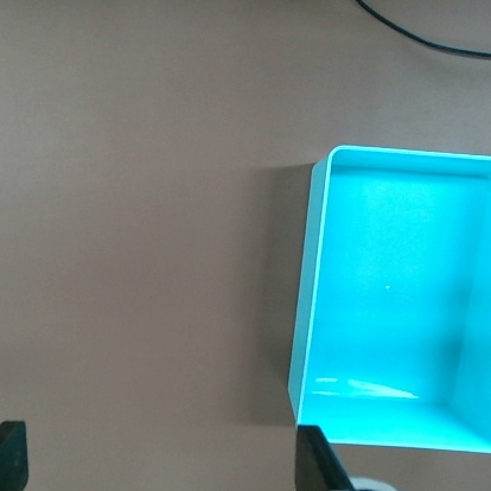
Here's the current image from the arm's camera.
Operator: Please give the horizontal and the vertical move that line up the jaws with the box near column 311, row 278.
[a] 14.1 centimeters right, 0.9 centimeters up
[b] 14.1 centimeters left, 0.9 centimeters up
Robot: a
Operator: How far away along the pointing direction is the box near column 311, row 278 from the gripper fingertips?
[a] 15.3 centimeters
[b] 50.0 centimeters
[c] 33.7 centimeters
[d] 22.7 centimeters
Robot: c
